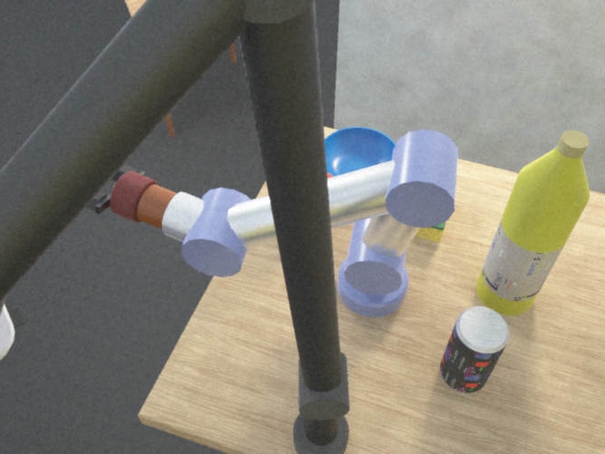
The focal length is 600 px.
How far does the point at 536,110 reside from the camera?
1.290m

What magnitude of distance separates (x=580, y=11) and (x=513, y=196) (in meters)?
0.566

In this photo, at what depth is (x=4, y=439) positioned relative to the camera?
1682 mm

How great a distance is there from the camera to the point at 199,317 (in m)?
0.887

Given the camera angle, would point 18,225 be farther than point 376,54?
No

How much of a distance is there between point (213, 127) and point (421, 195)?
190.9 cm

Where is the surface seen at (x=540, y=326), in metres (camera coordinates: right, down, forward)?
(0.349, 0.146, 0.872)

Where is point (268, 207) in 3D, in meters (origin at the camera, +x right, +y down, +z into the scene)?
(-0.041, -0.024, 0.747)

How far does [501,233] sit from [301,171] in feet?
1.666

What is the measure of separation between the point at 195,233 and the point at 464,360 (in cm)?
36.9

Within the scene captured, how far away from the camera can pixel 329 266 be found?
45.8cm

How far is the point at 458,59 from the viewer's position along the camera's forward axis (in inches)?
49.84

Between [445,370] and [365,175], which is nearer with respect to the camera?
[365,175]

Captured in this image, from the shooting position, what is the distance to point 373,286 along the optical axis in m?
0.833

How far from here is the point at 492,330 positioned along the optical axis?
28.79 inches

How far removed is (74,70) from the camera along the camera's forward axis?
107.13 inches
